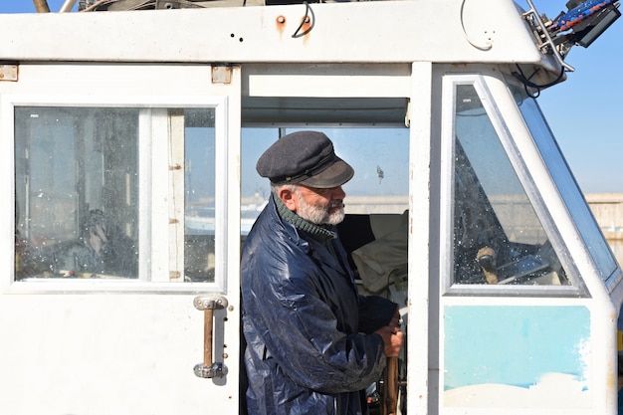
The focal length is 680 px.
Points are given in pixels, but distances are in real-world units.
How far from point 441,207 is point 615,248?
14796mm

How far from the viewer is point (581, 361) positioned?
93.0 inches

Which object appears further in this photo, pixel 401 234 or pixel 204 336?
pixel 401 234

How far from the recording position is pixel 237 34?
2443 millimetres

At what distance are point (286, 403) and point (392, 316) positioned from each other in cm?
57

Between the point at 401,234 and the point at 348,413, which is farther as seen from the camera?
the point at 401,234

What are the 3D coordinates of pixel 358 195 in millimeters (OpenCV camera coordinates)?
(293, -74, 4188)

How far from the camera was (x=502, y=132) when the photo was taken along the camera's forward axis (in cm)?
243

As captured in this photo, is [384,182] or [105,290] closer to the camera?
[105,290]

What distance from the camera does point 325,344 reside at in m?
2.25

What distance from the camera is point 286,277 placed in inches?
90.0

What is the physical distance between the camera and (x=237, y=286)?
2.46 meters

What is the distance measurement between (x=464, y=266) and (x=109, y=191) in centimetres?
132

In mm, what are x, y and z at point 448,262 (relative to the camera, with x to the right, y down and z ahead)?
(489, 196, 2414)

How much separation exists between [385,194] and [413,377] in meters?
1.89

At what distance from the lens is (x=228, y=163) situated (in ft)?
8.06

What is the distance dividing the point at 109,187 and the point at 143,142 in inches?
8.1

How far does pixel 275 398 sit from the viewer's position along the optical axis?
236 cm

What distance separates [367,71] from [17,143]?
1316mm

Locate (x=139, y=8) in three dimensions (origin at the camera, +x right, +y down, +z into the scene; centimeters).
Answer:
(-72, -83, 283)

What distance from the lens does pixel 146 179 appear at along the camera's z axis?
249 cm
